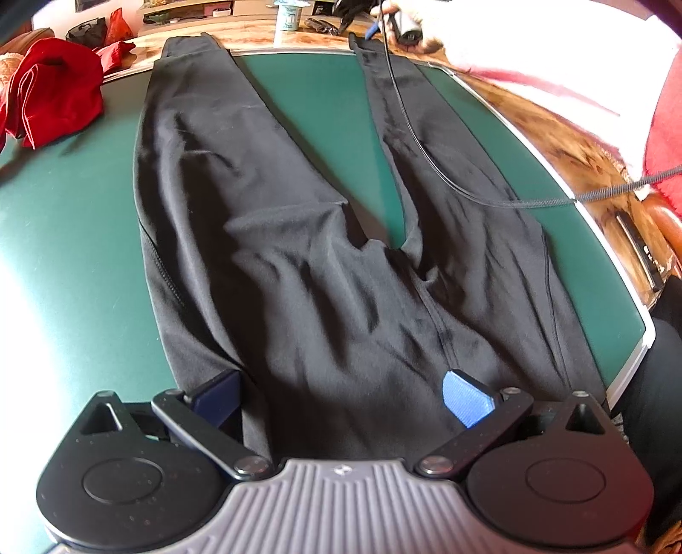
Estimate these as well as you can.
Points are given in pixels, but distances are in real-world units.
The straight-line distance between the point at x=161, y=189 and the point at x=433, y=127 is 28.5 centimeters.
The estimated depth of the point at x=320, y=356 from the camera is 16.4 centimeters.
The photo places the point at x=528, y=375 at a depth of 18.3 centimeters.
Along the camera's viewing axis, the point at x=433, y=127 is 31.2 centimeters out.
